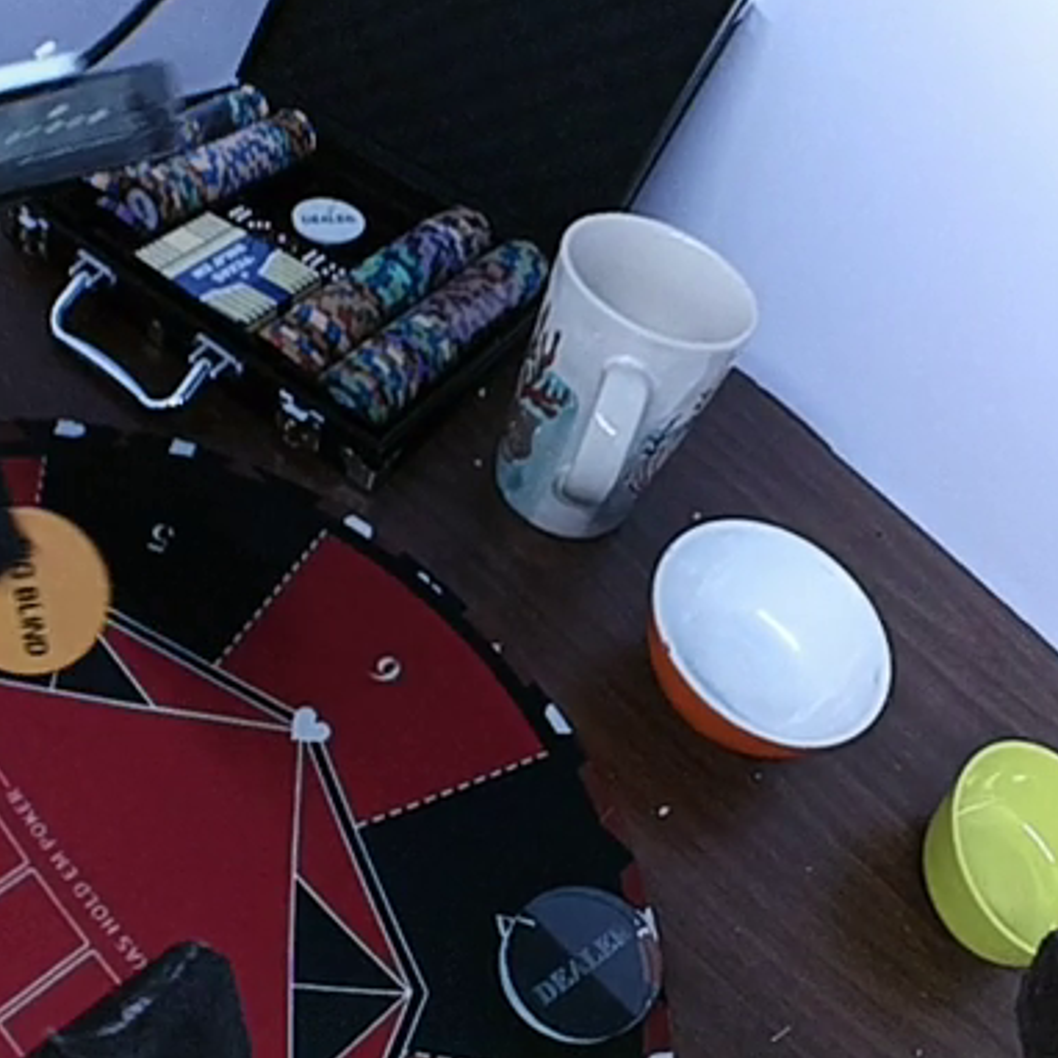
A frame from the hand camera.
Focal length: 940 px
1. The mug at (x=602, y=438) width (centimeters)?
7.9 centimeters, roughly.
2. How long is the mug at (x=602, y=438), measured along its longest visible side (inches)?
About 6.2 inches.
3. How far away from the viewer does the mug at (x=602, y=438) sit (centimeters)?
The mug at (x=602, y=438) sits about 35.5 centimeters away.
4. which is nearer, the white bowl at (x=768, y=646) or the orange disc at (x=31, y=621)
The orange disc, by the look of it.
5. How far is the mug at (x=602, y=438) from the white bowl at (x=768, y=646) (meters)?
Best guess: 0.150 meters.
